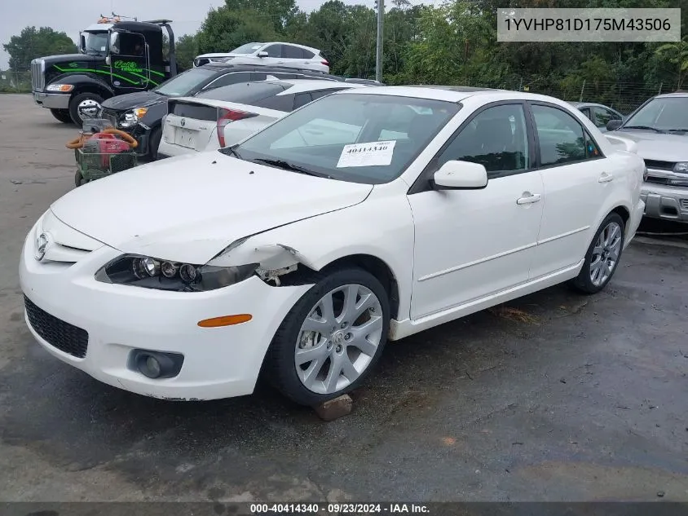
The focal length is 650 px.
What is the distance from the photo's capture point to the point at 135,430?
10.2ft

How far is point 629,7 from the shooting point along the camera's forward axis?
2348cm

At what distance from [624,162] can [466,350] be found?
2216mm

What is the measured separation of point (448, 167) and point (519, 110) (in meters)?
1.17

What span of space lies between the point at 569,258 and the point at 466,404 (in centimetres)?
176

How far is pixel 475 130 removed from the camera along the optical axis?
3985 millimetres

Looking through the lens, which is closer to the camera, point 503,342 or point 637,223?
point 503,342

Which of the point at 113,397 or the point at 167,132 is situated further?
the point at 167,132

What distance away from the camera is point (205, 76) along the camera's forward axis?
10889mm

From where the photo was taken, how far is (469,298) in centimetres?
397

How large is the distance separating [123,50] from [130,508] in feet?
48.1

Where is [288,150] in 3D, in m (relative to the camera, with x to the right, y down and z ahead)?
(-0.35, -0.69, 4.13)

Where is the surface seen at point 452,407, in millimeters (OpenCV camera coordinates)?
(581, 802, 3487)

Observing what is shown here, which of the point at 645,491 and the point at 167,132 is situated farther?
the point at 167,132

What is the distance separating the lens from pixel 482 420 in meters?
3.38

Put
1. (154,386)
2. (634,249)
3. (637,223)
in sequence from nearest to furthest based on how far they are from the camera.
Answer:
(154,386)
(637,223)
(634,249)

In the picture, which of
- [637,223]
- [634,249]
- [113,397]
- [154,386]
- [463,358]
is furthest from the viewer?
[634,249]

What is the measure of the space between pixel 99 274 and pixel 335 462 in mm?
1354

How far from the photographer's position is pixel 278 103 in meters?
7.76

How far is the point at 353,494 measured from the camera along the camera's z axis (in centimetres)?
275

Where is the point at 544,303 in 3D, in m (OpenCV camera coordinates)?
(1.58, 0.36, 5.13)

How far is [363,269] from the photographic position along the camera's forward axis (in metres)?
3.33

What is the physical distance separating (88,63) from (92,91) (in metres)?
0.78
